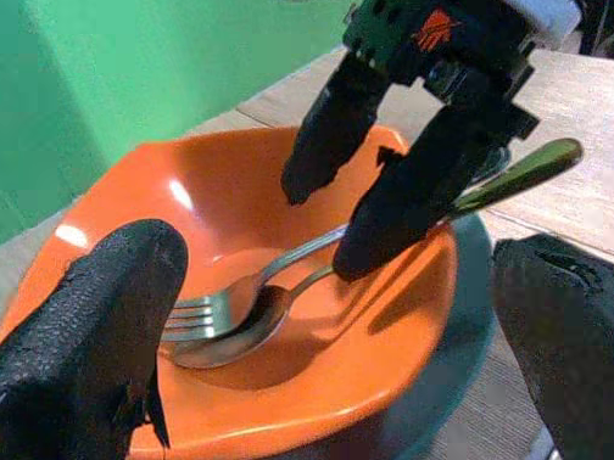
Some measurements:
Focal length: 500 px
Along the camera's viewing axis, the spot at pixel x=586, y=448 is 0.072 m out.
The spot at pixel x=230, y=99 is farther from the camera than the spot at pixel x=151, y=402 by 0.370 m.
In this image, the depth of the spot at pixel x=355, y=415 is roughly 0.153 m.
Of the spot at pixel x=205, y=346 and the spot at pixel x=297, y=61, the camera is closer to the spot at pixel x=205, y=346.
The spot at pixel x=112, y=207 sits 0.252 m from the camera.
